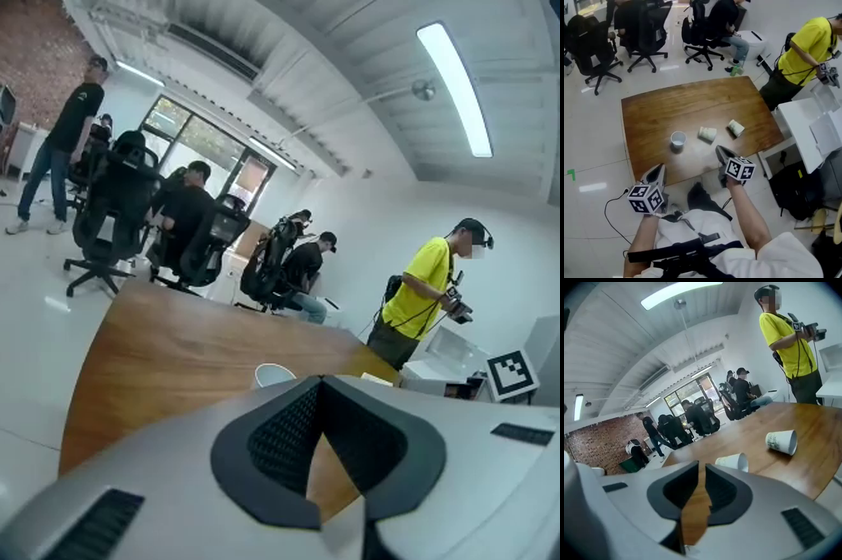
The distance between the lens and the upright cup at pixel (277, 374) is 1.1 feet.
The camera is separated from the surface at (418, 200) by 6.9 feet.
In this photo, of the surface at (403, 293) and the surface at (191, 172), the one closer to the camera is the surface at (403, 293).
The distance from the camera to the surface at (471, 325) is 4.2 feet.
